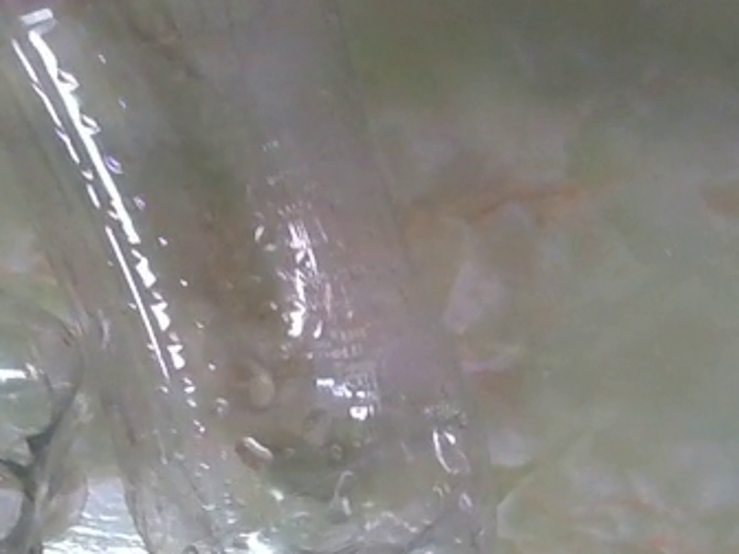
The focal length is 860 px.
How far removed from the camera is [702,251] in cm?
17.5

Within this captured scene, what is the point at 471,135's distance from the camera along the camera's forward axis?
16.9 cm

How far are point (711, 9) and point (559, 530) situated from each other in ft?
0.364

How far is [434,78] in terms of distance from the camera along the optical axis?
167mm

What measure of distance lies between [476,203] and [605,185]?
2.6 centimetres

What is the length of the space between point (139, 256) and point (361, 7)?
7.2cm

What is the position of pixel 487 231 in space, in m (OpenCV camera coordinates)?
(0.023, -0.009, 0.173)

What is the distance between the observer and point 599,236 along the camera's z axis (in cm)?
17.4

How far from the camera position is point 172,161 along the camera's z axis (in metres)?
0.116

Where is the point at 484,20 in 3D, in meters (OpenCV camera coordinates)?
(0.022, -0.049, 0.165)

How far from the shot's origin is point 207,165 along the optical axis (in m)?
0.118

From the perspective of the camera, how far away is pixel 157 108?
0.114m

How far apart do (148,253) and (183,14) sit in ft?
0.107

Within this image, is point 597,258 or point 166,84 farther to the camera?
point 597,258

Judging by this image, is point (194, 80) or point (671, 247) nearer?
point (194, 80)

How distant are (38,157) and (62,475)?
8.5 cm

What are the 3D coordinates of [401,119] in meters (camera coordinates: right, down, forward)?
(0.006, -0.030, 0.168)

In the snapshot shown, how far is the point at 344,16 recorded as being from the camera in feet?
0.538

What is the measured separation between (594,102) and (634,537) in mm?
94

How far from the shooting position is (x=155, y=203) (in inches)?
4.64

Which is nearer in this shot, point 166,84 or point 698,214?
point 166,84
